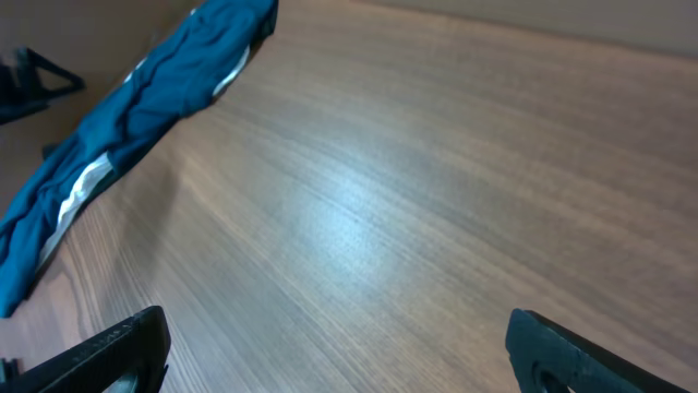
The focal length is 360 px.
I'd like the distance from the camera to point (527, 265). Use cm. Just the number. 28.8
In the actual world, point (136, 308) is how far from point (348, 45) (cm)? Just the number. 45.4
For this photo, is point (79, 255) or point (136, 308) closer to the camera? point (136, 308)
